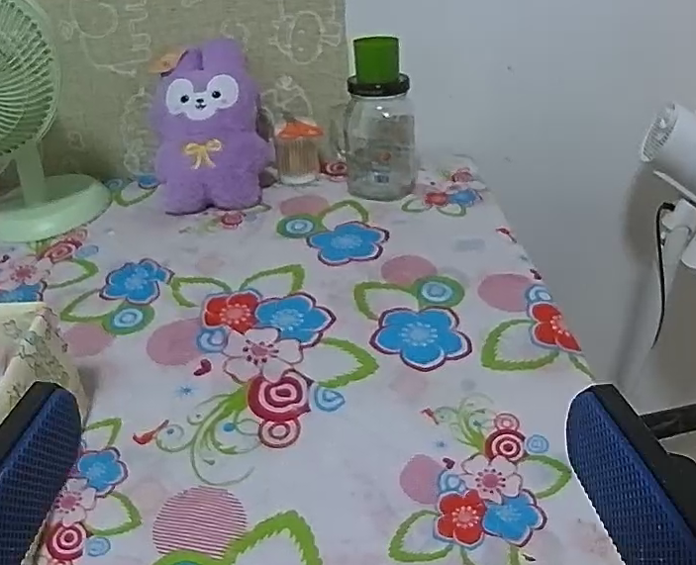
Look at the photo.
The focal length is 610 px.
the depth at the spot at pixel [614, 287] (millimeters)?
998
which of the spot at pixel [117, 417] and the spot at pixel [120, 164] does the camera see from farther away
spot at pixel [120, 164]
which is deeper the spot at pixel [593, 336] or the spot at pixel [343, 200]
spot at pixel [593, 336]
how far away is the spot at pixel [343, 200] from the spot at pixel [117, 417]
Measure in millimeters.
393
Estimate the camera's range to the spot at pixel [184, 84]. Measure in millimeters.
704
